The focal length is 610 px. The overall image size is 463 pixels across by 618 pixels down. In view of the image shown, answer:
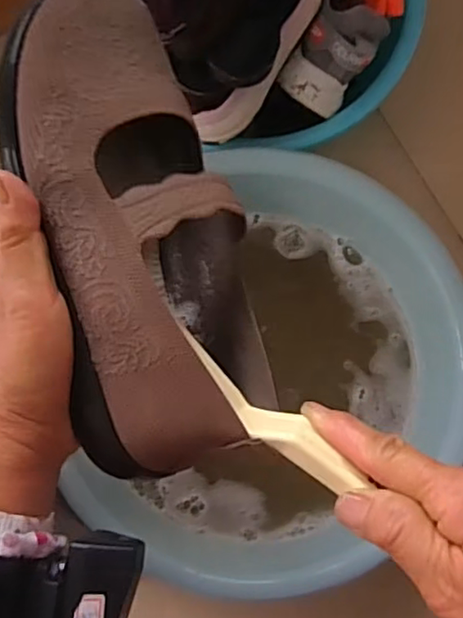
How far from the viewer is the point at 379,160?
83.1 centimetres

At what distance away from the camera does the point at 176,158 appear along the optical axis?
0.34 meters

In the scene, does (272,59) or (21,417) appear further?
(272,59)

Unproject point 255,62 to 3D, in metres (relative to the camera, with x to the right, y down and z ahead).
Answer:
(0.023, -0.222, 0.596)

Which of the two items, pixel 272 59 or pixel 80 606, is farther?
pixel 272 59

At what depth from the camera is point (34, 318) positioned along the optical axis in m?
0.27

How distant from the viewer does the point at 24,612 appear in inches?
10.07

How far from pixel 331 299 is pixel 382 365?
9.5cm

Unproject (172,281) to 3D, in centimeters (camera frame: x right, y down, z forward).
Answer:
(-3.2, -1.2, 33.3)

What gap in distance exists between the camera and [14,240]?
10.54 inches

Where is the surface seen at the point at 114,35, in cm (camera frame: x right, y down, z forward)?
(-5.4, -12.4, 30.0)

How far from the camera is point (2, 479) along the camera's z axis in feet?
0.87

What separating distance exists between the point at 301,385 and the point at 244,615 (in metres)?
0.30

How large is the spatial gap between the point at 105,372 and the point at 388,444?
130 mm

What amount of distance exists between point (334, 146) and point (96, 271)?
63.6 centimetres

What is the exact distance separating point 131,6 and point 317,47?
0.38 metres

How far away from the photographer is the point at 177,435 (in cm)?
27.7

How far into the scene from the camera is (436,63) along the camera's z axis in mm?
1110

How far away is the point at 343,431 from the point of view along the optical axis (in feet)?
0.88

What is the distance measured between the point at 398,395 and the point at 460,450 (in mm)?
114
